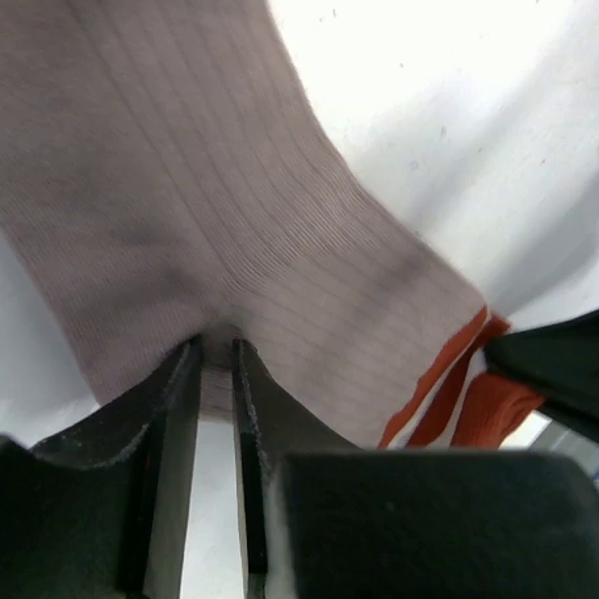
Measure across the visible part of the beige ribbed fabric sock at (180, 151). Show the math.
Real span ≈ 8.4 cm
Edge pixels: (28, 269), (290, 67)
Span in the image = √((290 − 28)² + (269 − 67)²) = 331 px
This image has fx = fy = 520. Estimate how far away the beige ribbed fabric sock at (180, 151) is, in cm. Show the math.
Distance from the camera = focal length × real span ÷ span in the image = 520 × 8.4 ÷ 331 = 13.2 cm
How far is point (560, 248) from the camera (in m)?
0.214
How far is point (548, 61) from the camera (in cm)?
17.1
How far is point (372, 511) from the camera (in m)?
0.031
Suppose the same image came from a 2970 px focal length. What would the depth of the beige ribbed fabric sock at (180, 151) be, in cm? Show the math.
Distance from the camera = focal length × real span ÷ span in the image = 2970 × 8.4 ÷ 331 = 75.4 cm
